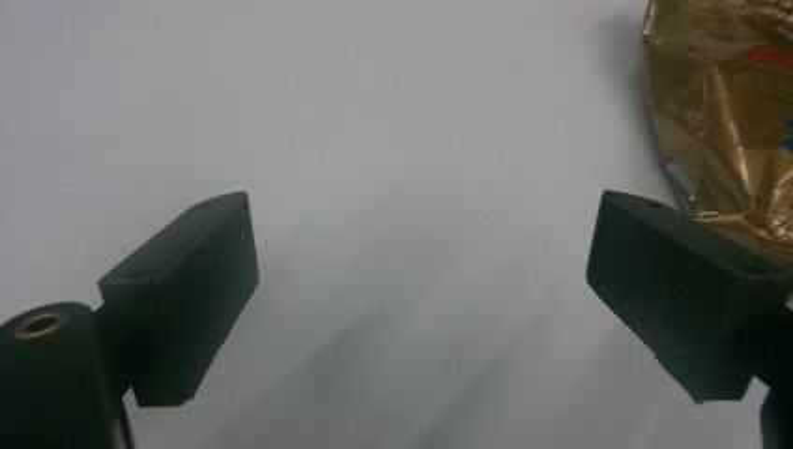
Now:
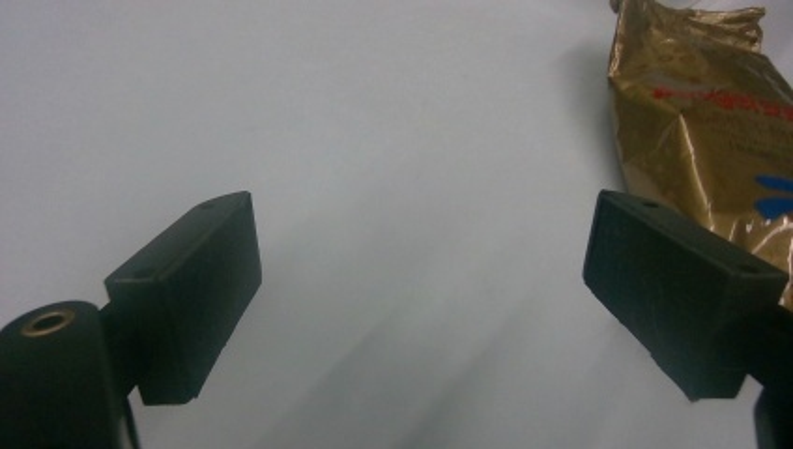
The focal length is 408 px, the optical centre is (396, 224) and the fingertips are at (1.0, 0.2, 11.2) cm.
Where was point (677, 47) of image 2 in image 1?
[713, 10]
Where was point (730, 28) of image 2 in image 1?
[767, 0]
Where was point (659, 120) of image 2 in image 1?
[692, 70]
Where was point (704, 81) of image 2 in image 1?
[738, 39]
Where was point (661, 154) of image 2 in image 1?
[692, 99]
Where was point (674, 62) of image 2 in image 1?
[709, 23]
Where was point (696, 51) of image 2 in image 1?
[732, 14]
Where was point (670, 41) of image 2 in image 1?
[706, 5]
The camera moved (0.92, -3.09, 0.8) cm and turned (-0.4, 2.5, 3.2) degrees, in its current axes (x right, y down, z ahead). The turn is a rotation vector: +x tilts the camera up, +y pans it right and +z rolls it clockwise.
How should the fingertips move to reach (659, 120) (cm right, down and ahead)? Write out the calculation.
In image 1: (692, 70)
Lens distortion: small
Corrected for the turn = (692, 70) rotated by (0.4, -2.5, -3.2) degrees = (658, 56)
Parallax in y = 56 - 120 = -64 px
Pixels from centre = 56 - 224 = -168 px
Depth = (focal length * move down - pixels from centre * move ahead) / parallax = (408 * (-3.09) - (-168) * 0.8) / (-64) = (-1260.72 - (-134.4)) / (-64) = -1126.32 / (-64) = 17.6 cm
Right of the camera = (x - centre x) * depth / focal length = (659 - 396) * 17.6 / 408 = 11.3 cm
Down from the camera = (y - centre y) * depth / focal length = (120 - 224) * 17.6 / 408 = -4.5 cm
From the fingertips = (right, down, depth) - fingertips = (11.3, -4.5, 17.6) - (1.0, 0.2, 11.2) = (10.3, -4.7, 6.4) cm
Between the fingers? no
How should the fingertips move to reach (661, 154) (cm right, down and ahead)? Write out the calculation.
In image 1: (692, 99)
Lens distortion: small
Corrected for the turn = (692, 99) rotated by (0.4, -2.5, -3.2) degrees = (659, 84)
Parallax in y = 84 - 154 = -70 px
Pixels from centre = 84 - 224 = -140 px
Depth = (focal length * move down - pixels from centre * move ahead) / parallax = (408 * (-3.09) - (-140) * 0.8) / (-70) = (-1260.72 - (-112)) / (-70) = -1148.72 / (-70) = 16.4 cm
Right of the camera: about 10.8 cm
Down from the camera: about -2.9 cm
From the fingertips = (right, down, depth) - fingertips = (10.8, -2.9, 16.4) - (1.0, 0.2, 11.2) = (9.8, -3.1, 5.2) cm
Between the fingers? no
